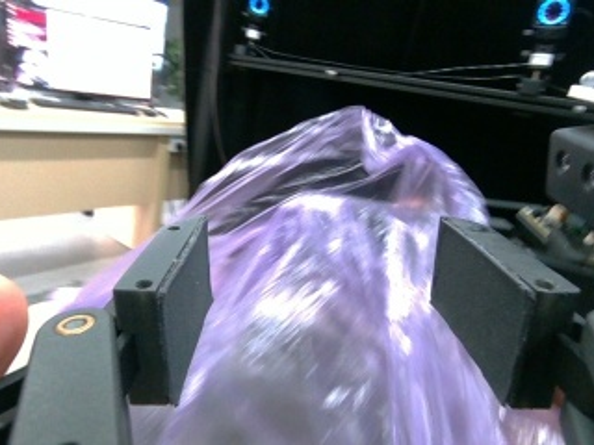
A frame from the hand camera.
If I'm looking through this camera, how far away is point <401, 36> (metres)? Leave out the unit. 1.211
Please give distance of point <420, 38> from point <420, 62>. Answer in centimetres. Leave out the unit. 6.8
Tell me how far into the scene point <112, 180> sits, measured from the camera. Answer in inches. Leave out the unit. 71.4
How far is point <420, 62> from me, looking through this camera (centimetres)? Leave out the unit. 118.2
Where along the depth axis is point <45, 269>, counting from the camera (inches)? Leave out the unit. 72.0
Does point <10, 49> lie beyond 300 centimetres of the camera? No.
